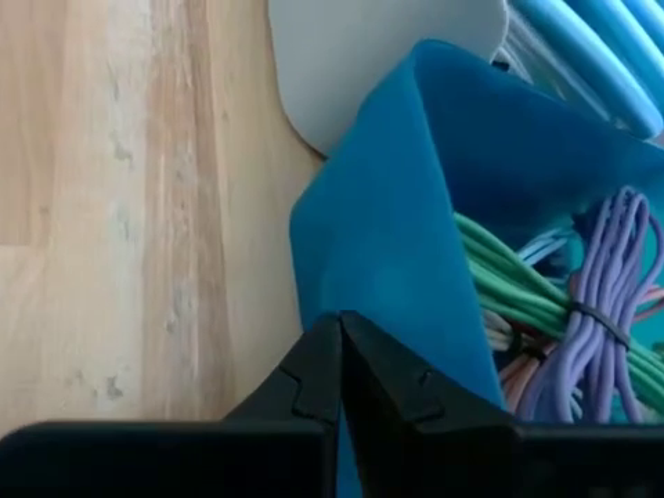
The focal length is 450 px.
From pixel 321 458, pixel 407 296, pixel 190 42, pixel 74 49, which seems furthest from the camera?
pixel 190 42

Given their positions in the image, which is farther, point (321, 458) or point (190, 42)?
point (190, 42)

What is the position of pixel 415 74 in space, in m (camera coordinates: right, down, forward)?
(0.022, -0.046, 0.121)

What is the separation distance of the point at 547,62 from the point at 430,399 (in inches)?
4.30

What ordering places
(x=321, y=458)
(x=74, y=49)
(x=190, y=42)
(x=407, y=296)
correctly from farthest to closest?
(x=190, y=42), (x=74, y=49), (x=407, y=296), (x=321, y=458)

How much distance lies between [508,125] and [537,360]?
0.070 metres

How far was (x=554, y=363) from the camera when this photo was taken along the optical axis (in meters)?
0.123

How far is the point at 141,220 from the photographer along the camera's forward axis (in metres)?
0.120

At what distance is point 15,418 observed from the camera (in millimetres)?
87

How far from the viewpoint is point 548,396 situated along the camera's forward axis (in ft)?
0.386

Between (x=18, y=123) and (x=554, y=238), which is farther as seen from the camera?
(x=554, y=238)

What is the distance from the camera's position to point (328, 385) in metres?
0.068

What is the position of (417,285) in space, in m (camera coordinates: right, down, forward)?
(0.018, 0.008, 0.097)

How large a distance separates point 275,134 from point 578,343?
0.116m

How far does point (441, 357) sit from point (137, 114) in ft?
0.360

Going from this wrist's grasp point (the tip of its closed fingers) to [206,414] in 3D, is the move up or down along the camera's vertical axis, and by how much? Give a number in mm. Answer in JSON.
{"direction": "down", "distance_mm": 23}

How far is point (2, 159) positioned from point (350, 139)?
0.090m

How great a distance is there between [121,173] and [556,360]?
12.9cm

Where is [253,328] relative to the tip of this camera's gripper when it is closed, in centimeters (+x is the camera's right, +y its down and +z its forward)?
(-2.4, 0.4, 2.0)

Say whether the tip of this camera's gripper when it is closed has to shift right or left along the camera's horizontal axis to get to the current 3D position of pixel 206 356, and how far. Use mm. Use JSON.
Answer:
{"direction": "left", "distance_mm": 34}

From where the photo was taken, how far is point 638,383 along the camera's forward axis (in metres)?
0.146

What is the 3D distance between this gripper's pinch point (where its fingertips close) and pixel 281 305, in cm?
3.3

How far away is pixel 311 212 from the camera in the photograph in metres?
0.138

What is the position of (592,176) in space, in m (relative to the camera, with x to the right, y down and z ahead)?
(0.091, -0.026, 0.166)

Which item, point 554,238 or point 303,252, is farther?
point 554,238

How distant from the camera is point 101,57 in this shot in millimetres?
130

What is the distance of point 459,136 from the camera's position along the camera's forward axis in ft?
0.471
